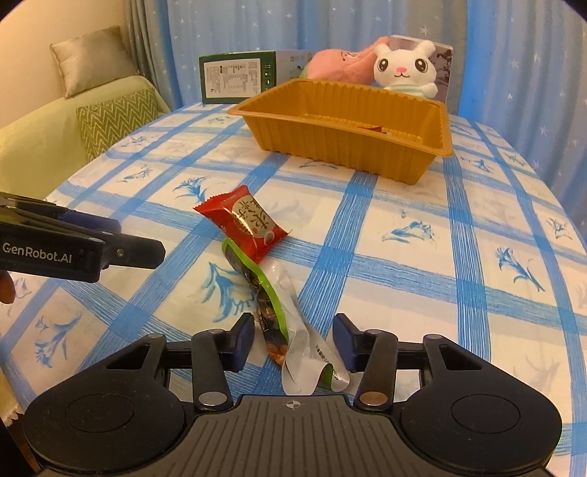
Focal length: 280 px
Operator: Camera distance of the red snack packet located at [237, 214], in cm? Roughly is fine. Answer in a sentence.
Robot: Along the camera's viewing axis, the red snack packet located at [237, 214] is 20 cm out.
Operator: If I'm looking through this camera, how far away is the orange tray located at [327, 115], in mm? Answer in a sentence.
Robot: The distance from the camera to the orange tray located at [327, 115] is 440 mm.
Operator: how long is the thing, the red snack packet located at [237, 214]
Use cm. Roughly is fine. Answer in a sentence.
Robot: At full length, the red snack packet located at [237, 214] measures close to 6 cm.
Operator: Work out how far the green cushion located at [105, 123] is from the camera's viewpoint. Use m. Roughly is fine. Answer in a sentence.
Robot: Along the camera's viewing axis, the green cushion located at [105, 123] is 0.88 m out.
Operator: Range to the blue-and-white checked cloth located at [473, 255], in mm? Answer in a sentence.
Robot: The camera sees the blue-and-white checked cloth located at [473, 255] at a depth of 212 mm.
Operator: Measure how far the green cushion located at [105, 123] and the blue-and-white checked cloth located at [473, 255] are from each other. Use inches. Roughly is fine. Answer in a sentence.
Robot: The straight-line distance between the green cushion located at [105, 123] and the blue-and-white checked cloth located at [473, 255] is 52 in.
